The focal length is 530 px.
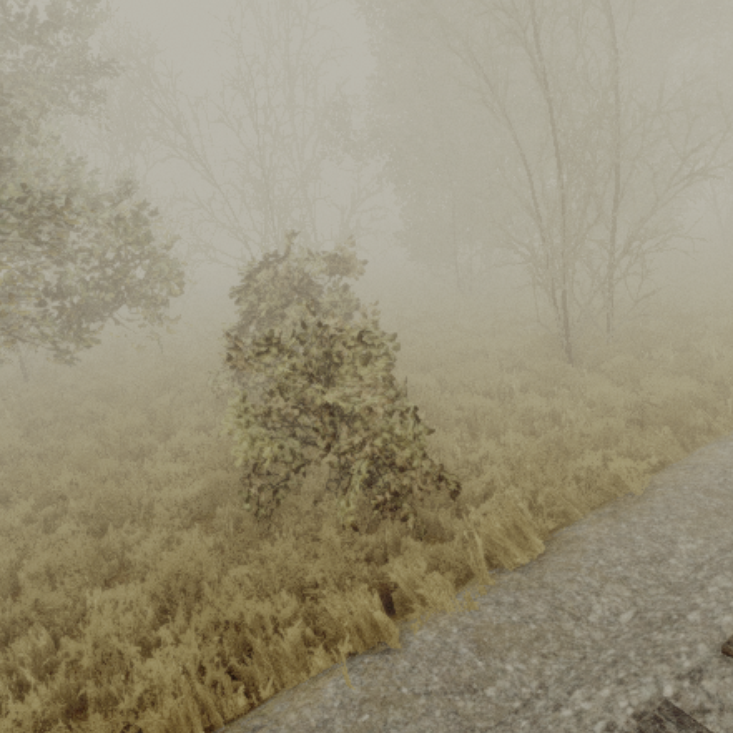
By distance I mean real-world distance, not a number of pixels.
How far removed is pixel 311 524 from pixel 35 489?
422cm

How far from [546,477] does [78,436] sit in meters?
7.97

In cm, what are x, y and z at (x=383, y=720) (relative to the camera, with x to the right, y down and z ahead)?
(9, 215, 330)

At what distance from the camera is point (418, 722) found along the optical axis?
3278 millimetres

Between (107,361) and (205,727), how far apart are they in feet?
46.4

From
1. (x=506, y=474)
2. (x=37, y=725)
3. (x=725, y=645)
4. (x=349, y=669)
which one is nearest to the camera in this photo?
(x=725, y=645)

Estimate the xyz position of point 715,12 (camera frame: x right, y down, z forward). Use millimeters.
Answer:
(11094, -11333, 17289)

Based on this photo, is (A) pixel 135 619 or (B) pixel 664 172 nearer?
(A) pixel 135 619

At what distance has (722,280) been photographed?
50.8 ft

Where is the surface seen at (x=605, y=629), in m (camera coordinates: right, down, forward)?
(1.65, 1.82, 3.83)

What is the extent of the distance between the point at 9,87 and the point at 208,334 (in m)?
8.95

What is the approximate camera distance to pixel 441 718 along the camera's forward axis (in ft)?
10.8

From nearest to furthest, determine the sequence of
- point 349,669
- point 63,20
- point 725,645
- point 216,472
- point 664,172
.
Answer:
point 725,645 < point 349,669 < point 216,472 < point 63,20 < point 664,172

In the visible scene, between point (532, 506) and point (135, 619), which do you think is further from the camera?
point (532, 506)

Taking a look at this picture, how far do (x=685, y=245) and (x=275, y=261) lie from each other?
22503mm

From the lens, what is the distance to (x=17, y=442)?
30.1 ft

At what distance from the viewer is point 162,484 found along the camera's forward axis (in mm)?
6715

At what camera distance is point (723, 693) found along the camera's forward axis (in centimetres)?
311

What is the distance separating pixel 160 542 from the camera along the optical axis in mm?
5881

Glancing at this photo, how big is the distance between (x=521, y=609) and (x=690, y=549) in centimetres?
160

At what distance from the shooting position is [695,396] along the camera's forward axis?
800 cm

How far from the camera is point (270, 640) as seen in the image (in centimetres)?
435

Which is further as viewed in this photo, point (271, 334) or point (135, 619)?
point (271, 334)
